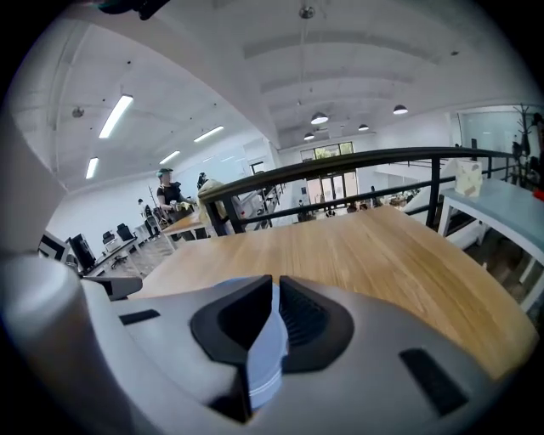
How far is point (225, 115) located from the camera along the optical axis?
3.619 metres

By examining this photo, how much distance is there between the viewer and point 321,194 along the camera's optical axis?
22.062 ft

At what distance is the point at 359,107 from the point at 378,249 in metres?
6.550

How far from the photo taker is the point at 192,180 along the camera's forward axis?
5061mm

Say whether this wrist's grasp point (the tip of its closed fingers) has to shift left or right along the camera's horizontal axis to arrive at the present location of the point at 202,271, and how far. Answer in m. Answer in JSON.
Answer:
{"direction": "left", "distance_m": 0.265}

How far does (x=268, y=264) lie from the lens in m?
0.378

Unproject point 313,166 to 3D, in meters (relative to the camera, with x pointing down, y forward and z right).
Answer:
(-0.226, 0.575, 0.173)

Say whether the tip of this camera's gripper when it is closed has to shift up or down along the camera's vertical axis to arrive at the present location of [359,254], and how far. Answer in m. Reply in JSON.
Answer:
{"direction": "down", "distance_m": 0.059}

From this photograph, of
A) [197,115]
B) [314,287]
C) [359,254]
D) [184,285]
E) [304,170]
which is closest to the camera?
[314,287]

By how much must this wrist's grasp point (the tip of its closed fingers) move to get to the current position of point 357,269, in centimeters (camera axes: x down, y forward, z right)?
(8.3, 15.9, 20.2)

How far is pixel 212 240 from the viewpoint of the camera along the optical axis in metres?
0.644

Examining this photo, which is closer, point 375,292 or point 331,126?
point 375,292

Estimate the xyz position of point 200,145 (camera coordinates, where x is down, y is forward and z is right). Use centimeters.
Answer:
(-280.3, 445.0, -315.6)

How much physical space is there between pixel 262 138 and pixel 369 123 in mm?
5274

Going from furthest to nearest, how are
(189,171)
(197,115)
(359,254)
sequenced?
(189,171)
(197,115)
(359,254)

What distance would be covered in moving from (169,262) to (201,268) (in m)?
0.282

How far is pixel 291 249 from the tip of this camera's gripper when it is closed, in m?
0.325

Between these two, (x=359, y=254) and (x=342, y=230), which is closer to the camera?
(x=359, y=254)

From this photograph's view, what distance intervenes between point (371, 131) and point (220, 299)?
8128 mm

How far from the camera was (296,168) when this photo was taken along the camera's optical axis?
590mm

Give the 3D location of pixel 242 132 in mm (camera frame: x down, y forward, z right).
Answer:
(-3040, 4268, -1284)

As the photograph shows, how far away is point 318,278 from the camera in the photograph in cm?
28.2

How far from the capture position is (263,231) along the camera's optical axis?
0.601 m

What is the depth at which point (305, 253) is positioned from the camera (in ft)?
1.250

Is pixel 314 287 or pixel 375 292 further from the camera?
pixel 375 292

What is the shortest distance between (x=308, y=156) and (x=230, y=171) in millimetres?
3902

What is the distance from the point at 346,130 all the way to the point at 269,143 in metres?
3.899
